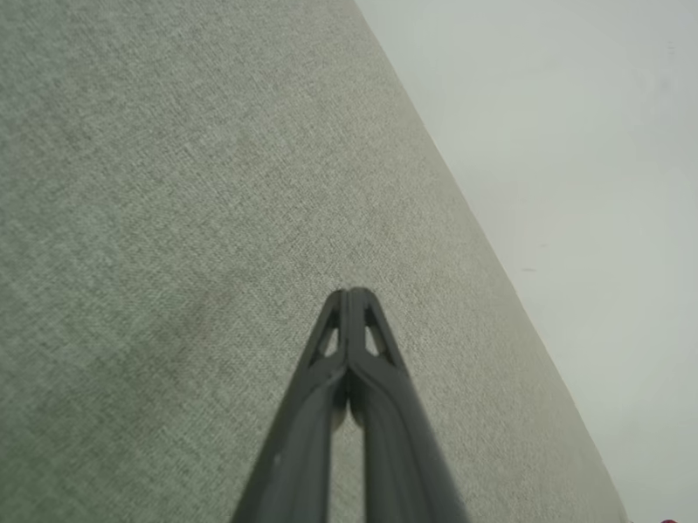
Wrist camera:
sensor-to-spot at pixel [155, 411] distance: 11.1 centimetres.
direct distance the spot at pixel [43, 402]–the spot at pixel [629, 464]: 97.3 centimetres.
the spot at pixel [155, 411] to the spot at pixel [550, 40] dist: 59.2 centimetres.
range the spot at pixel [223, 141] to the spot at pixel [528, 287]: 62.5 centimetres.
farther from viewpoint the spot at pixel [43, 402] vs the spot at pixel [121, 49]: The spot at pixel [121, 49].
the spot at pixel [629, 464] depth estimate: 76.4 centimetres.
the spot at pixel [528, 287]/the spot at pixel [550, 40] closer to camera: The spot at pixel [550, 40].
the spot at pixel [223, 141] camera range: 15.8 centimetres.
